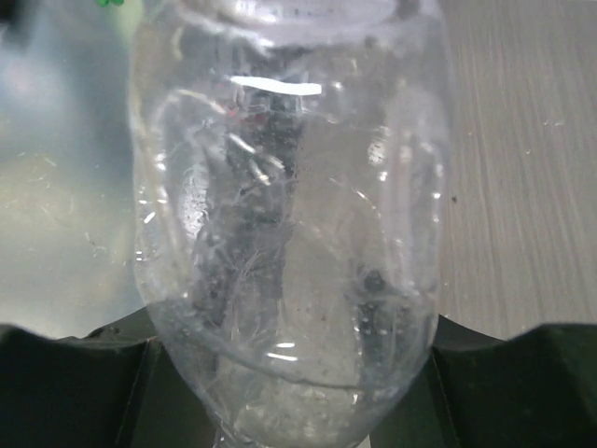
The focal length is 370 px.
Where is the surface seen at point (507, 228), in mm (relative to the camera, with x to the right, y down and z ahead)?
(233, 5, 406)

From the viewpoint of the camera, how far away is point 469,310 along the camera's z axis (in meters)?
0.373

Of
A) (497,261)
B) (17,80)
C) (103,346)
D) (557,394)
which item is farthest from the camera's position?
(17,80)

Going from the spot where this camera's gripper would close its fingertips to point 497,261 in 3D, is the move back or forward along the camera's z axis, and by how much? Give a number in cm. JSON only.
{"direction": "forward", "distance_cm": 24.2}

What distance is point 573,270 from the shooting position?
385mm

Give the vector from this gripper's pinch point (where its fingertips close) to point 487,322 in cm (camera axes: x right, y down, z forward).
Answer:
(19.3, 8.2, 21.8)

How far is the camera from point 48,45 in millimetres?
535

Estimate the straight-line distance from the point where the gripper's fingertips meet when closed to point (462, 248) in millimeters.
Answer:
307

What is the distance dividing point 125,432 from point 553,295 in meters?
0.432

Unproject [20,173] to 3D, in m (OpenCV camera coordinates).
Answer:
(-0.348, -0.063, 0.450)

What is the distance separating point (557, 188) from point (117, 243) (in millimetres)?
512

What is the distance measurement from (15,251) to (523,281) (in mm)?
561

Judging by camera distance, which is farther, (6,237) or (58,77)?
(58,77)

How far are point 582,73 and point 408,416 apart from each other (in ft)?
1.969

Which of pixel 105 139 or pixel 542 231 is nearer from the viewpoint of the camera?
pixel 542 231

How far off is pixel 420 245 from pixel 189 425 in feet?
1.097

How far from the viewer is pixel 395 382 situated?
0.273ft

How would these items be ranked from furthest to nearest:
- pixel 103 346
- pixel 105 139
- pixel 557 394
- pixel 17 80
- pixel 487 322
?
pixel 17 80 > pixel 105 139 > pixel 487 322 > pixel 103 346 > pixel 557 394

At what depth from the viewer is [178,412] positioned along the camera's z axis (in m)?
0.080

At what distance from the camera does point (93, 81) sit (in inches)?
19.89

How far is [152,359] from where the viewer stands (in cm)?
6.5

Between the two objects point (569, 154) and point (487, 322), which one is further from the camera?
point (569, 154)

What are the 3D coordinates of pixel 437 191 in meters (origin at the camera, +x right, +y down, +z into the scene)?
(0.153, -0.036, 0.408)

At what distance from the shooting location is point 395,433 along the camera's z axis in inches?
3.30

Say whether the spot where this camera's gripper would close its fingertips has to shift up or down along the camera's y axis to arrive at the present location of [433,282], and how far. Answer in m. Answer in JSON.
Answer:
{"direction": "down", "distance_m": 0.043}

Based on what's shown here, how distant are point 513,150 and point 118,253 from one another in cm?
48.2

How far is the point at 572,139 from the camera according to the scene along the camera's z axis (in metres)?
0.448
